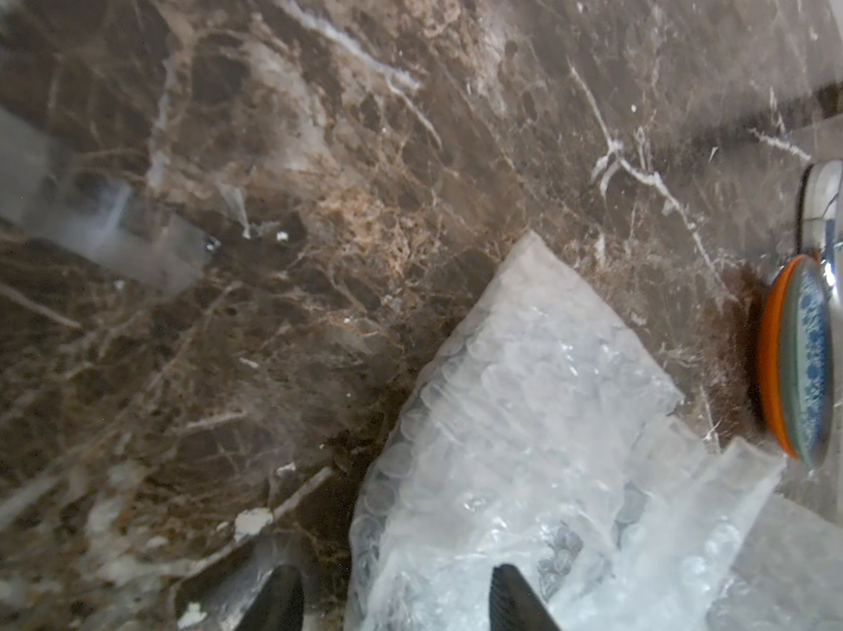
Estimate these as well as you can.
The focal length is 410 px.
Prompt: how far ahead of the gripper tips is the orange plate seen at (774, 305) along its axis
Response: 8.3 inches

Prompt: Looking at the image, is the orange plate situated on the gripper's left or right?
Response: Right

